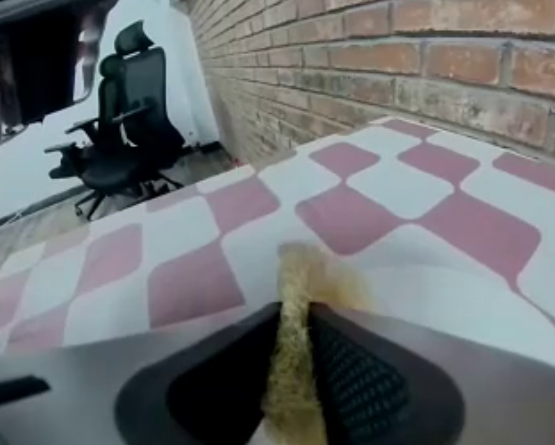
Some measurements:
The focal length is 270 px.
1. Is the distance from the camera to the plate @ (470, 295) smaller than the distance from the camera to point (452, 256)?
yes
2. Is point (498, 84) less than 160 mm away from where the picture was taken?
no
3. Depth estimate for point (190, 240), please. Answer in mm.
Looks like 242 mm.
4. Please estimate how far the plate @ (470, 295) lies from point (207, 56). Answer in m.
Close to 2.105 m.
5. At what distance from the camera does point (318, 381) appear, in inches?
Roughly 4.2 in.
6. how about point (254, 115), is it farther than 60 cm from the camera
yes
